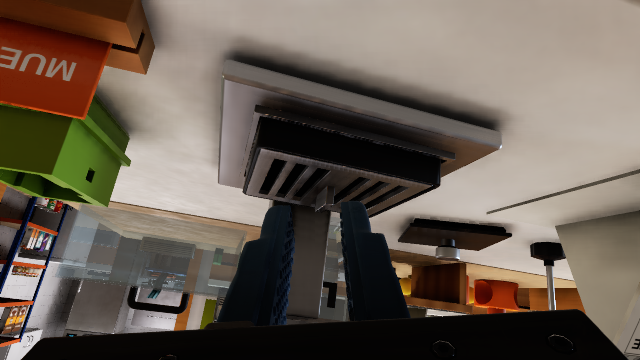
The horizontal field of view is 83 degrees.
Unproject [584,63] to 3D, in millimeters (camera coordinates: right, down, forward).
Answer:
(121, -53, 167)

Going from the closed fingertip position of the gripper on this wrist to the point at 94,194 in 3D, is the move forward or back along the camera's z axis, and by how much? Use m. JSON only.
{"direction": "forward", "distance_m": 0.110}

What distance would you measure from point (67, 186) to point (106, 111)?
0.204 ft

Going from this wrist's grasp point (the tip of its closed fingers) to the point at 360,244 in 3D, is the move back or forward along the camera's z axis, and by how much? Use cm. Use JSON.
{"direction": "back", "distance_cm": 4.0}

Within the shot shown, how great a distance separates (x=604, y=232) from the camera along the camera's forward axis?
1.178 feet

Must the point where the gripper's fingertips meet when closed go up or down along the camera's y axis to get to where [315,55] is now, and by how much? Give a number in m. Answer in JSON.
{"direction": "up", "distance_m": 0.082}

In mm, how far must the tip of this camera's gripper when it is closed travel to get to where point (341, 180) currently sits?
89

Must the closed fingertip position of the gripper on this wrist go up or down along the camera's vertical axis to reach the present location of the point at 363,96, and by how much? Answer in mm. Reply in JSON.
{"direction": "up", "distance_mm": 66}

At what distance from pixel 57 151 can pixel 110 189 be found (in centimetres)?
8.0

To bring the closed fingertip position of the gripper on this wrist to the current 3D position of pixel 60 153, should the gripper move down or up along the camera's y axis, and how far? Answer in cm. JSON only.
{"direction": "up", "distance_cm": 3.5}

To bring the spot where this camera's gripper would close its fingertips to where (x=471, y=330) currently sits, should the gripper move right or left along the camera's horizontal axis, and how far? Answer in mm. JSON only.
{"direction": "right", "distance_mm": 30}

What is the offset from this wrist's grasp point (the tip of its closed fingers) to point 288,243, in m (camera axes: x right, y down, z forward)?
(-0.011, 0.005, -0.025)

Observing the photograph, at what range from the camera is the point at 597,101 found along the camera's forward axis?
193 mm

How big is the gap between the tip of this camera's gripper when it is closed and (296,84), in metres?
0.078

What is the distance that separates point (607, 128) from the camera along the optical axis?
216mm

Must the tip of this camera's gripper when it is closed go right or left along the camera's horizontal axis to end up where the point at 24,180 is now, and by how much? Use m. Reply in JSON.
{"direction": "left", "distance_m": 0.213}

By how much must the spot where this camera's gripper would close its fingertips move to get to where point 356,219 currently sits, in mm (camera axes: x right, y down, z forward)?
(15, -4, -22)

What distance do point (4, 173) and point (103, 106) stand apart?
7.9 cm

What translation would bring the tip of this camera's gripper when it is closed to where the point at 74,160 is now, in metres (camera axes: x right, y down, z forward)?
(-0.159, -0.032, 0.076)

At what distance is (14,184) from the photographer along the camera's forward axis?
0.860 feet
